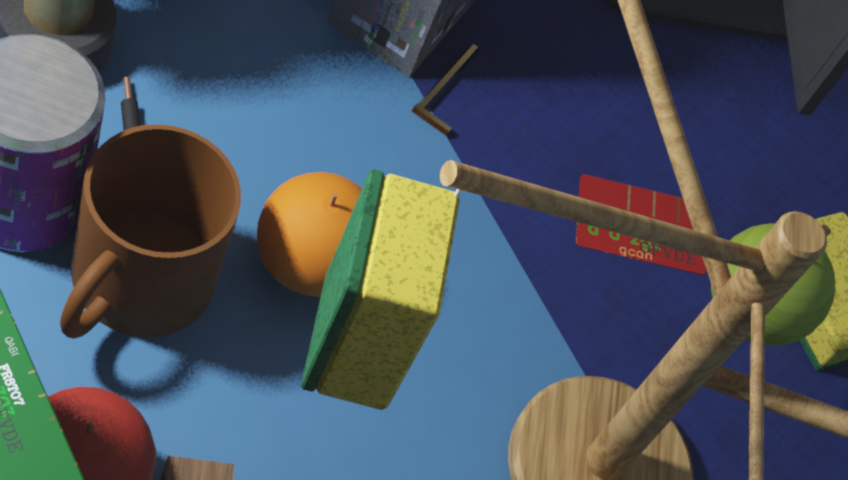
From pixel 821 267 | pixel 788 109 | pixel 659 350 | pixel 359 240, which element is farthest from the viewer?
pixel 788 109

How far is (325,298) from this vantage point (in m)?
0.69

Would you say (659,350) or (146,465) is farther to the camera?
(659,350)

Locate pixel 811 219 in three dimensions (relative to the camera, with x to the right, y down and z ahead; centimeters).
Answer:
(17.1, -0.9, 73.9)

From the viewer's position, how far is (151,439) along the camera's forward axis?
2.778ft

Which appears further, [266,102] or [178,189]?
[266,102]

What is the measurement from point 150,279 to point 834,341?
1.360 ft

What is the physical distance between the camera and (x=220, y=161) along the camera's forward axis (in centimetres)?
89.5

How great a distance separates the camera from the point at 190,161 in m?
0.91

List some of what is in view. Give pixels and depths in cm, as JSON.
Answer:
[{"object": "sponge", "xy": [381, 290], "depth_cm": 62.3}]

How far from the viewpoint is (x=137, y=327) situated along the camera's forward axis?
91.8 cm

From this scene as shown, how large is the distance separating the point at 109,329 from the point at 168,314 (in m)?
0.04

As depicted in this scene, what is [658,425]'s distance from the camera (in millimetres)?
878

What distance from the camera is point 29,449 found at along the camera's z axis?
66.8 centimetres

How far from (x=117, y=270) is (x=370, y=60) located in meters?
0.27

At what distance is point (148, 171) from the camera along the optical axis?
92.7 cm

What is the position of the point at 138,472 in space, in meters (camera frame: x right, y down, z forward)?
(-0.142, 0.115, 0.831)

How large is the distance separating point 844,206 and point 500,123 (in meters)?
0.24
